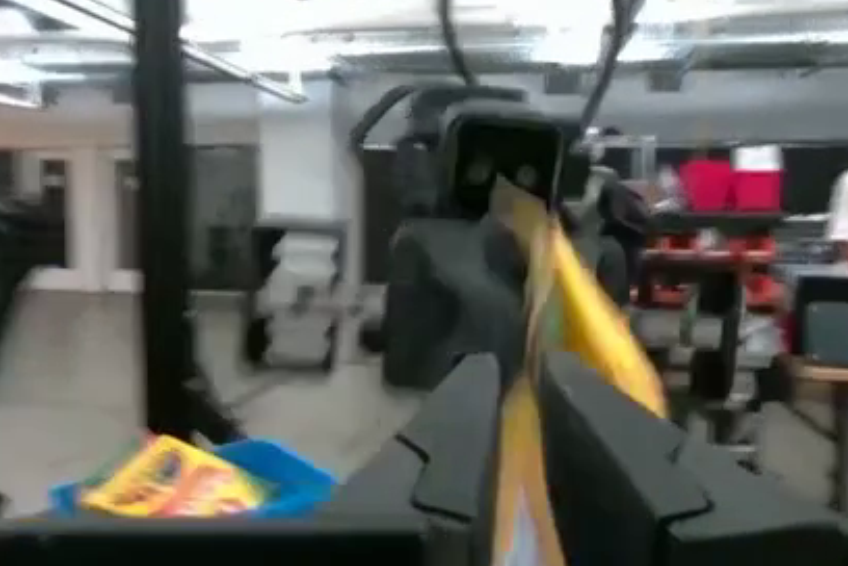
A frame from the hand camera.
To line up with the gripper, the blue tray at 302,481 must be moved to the right in this image.
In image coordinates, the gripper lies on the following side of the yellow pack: right.
